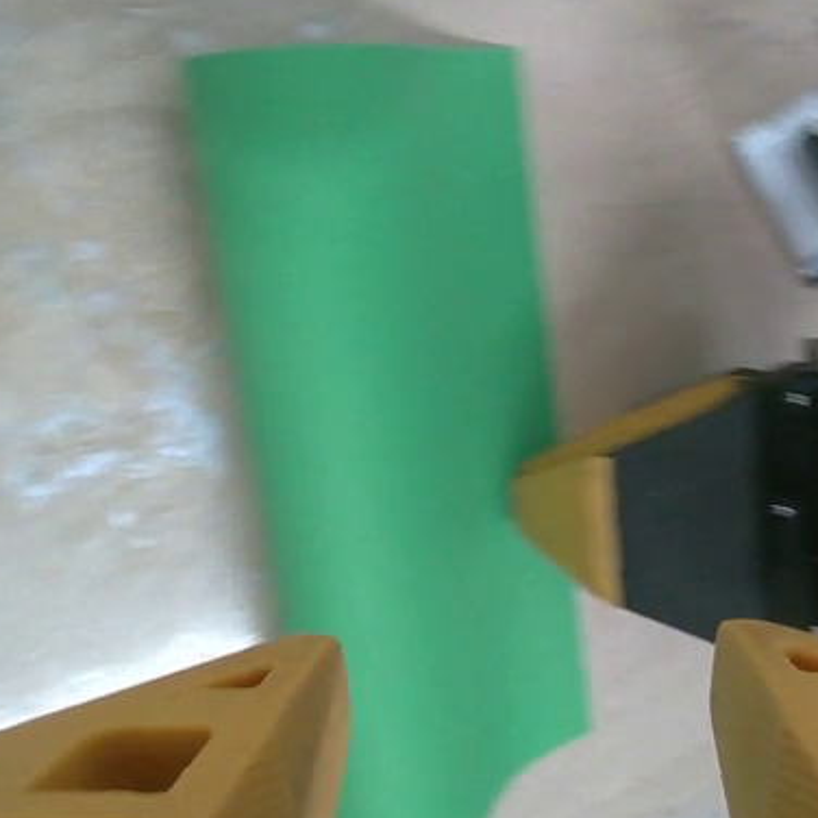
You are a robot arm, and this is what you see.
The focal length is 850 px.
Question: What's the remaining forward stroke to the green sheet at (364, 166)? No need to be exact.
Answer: 11 cm

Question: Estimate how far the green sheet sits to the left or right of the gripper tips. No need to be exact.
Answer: left by 3 cm

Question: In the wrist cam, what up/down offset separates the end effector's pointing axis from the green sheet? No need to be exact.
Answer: up by 3 cm

